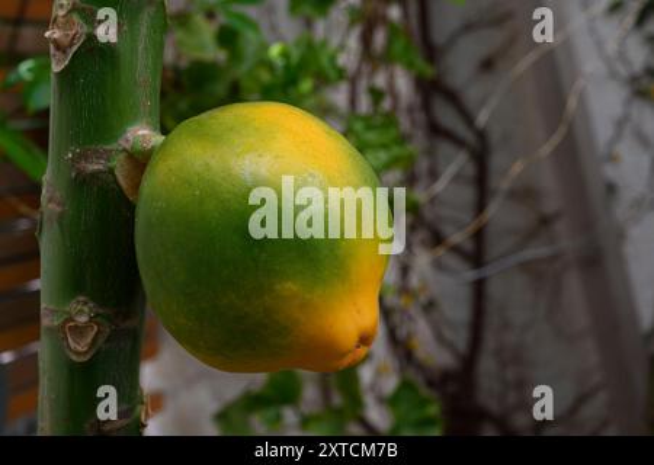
[request] Before I pick it up, is the ripening papaya at <260, 241> wider than 0.1 meters? Answer yes or no.
[reply] yes
[request] Tell me: the green leaf at <260, 404> or the ripening papaya at <260, 241>, which is nearer the camera?
[reply] the ripening papaya
